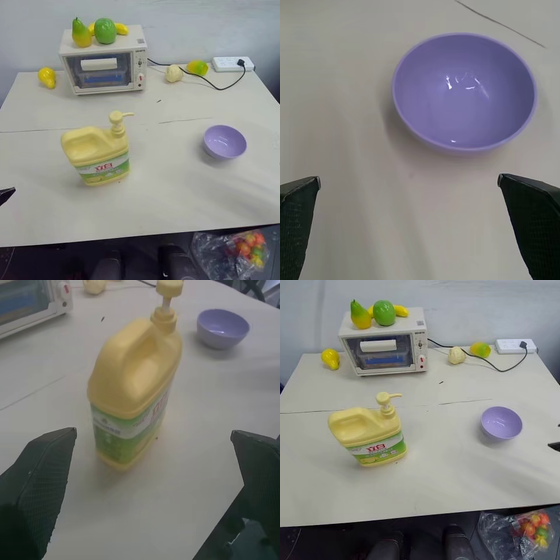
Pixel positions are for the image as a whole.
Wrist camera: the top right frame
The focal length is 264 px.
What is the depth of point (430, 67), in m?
0.279
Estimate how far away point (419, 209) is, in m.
0.243
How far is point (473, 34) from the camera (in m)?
0.263
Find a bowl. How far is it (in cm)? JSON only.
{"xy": [465, 89], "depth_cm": 27.8}
